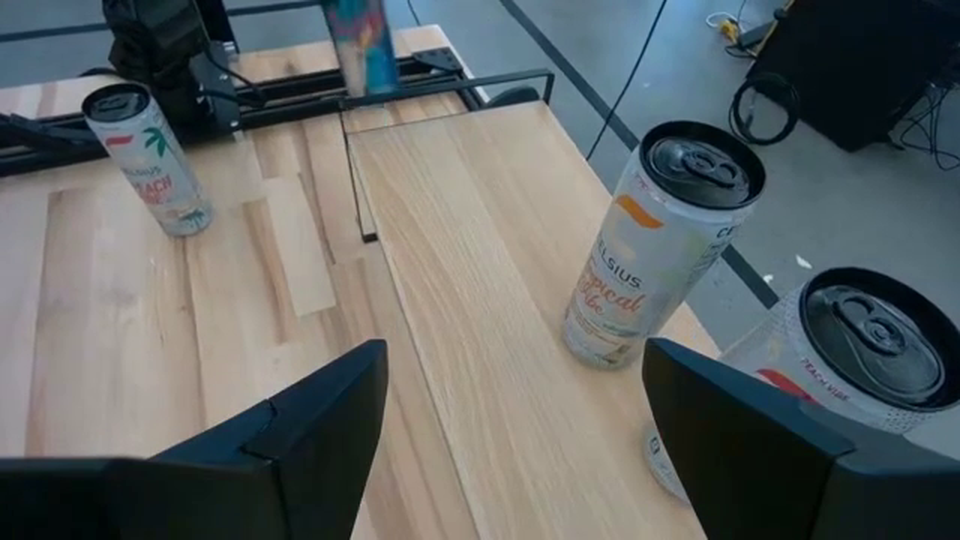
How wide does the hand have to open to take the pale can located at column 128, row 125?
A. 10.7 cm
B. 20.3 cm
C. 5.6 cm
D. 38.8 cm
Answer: C. 5.6 cm
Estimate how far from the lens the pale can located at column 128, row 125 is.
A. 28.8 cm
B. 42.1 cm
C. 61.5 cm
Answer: B. 42.1 cm
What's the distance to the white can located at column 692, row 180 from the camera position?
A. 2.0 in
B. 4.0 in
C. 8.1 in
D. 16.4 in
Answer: C. 8.1 in
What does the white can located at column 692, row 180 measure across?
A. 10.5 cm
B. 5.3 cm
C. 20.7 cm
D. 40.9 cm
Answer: B. 5.3 cm
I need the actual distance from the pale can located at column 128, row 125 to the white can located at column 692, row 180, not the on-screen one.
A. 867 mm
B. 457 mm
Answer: B. 457 mm
